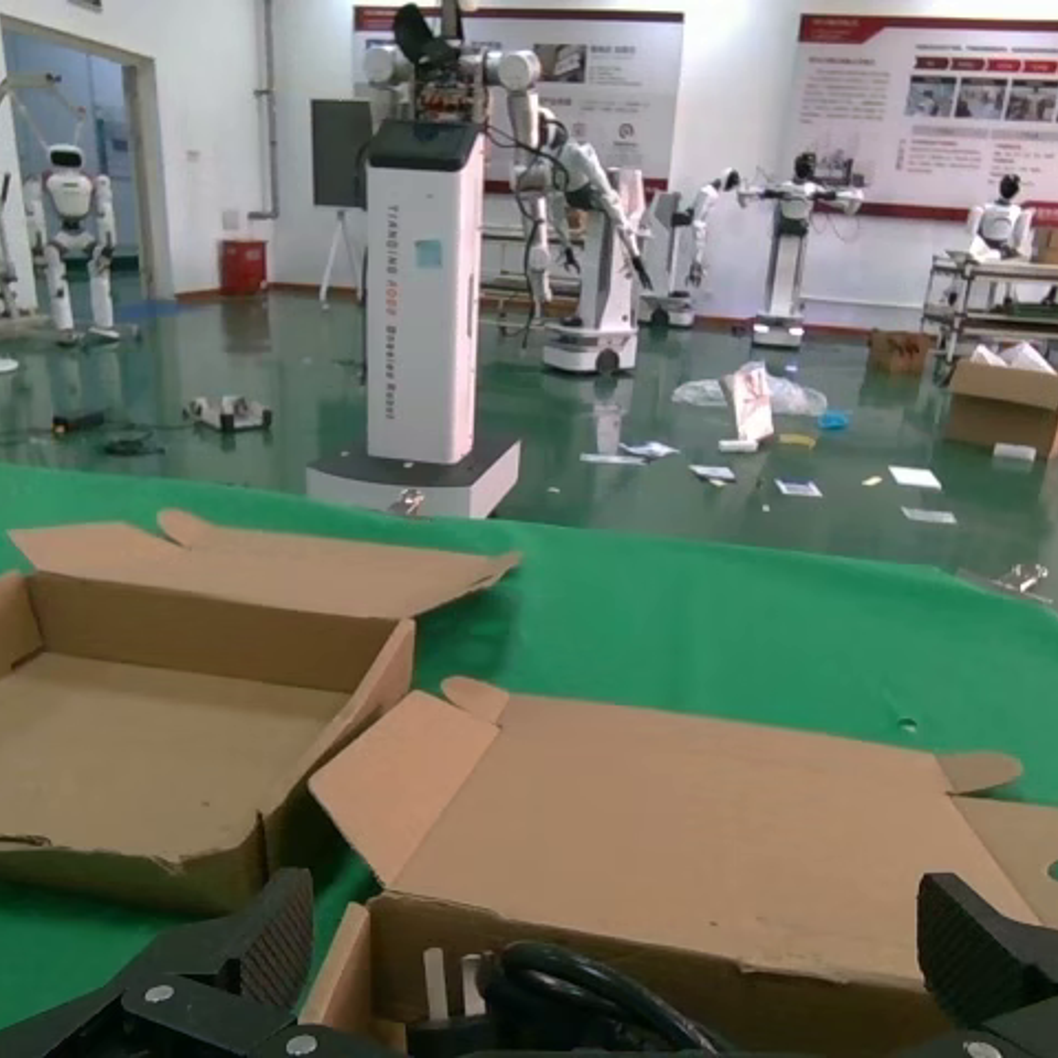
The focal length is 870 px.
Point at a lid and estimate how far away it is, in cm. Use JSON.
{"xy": [316, 574], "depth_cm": 60.5}
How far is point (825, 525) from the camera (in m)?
3.24
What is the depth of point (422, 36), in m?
2.43
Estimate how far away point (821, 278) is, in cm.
684.2
